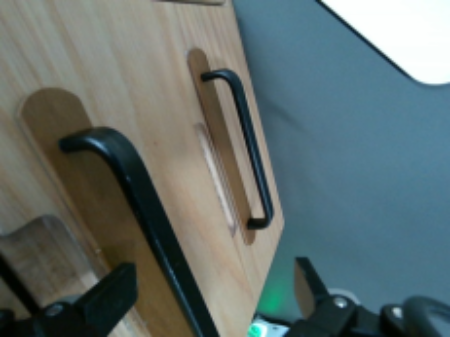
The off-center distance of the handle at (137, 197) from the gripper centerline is 2.9cm left.
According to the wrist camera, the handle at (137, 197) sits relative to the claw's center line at 4.6cm up.
